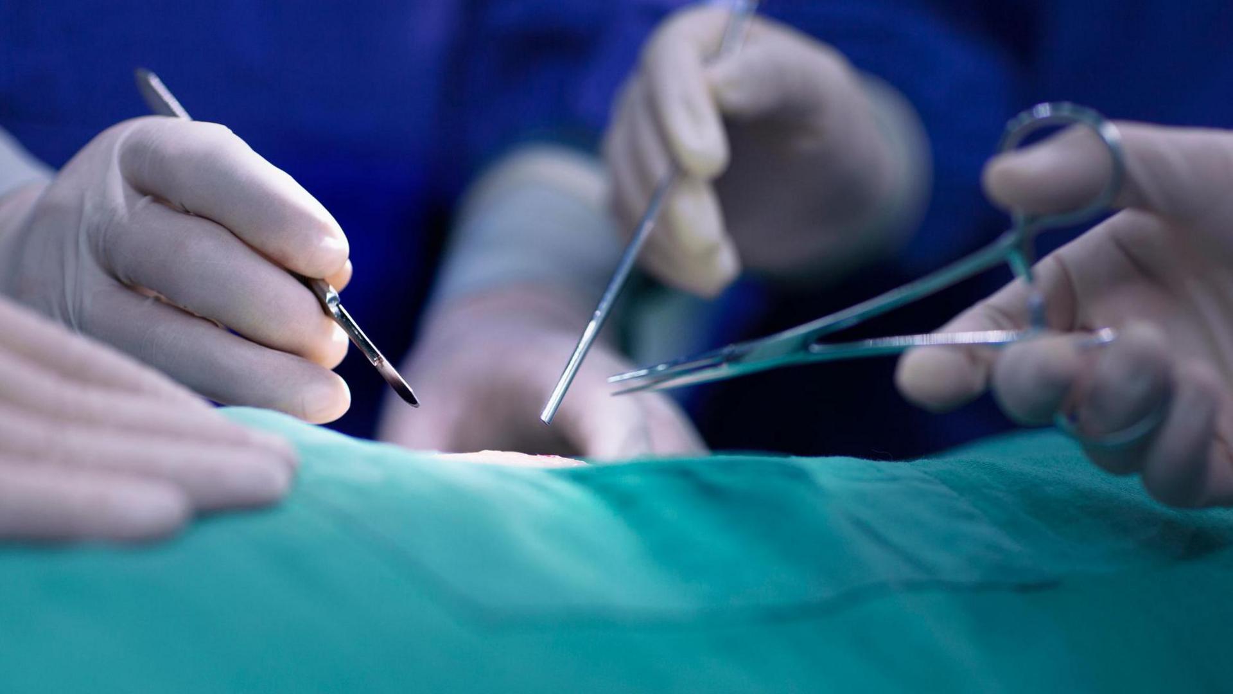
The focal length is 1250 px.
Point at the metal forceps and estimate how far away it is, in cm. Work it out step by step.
Pixel: (911, 292)
Edges: (619, 392), (1122, 173)
Size in pixels = sqrt((1122 - 619)^2 + (392 - 173)^2) = 549 px
Real size ≈ 15.0 cm
Distance = focal length * real size / size in pixels = 1250 * 15.0 / 549 = 34.2 cm
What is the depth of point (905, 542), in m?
0.319
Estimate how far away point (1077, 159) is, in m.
0.322
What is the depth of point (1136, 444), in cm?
32.4
